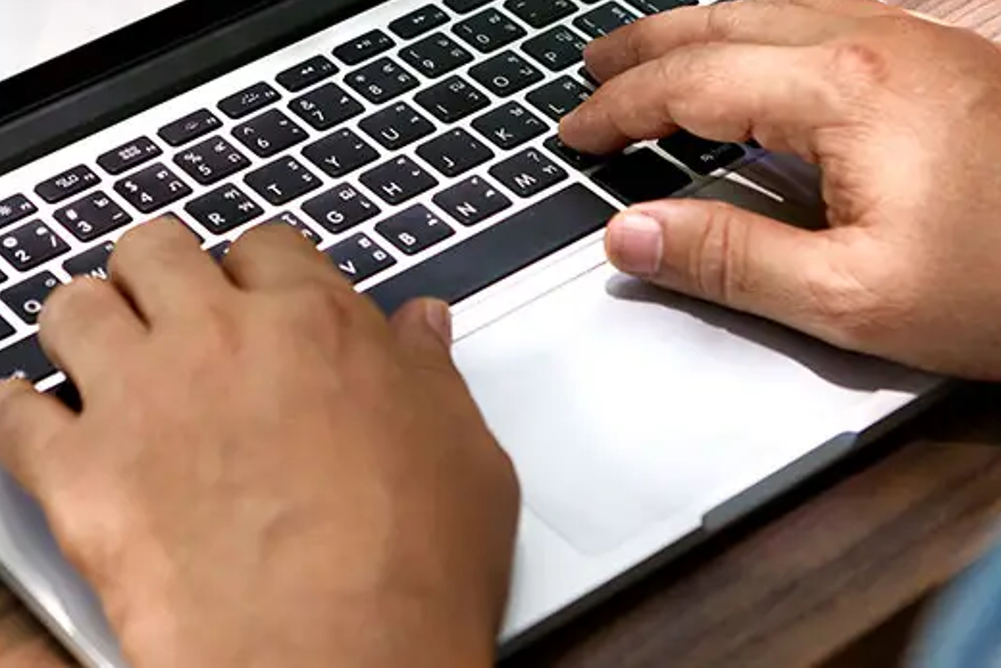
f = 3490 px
The distance of the keyboard key seen at column 497, row 251 from the laptop keyboard seen at column 333, row 160 is about 0.05 m.
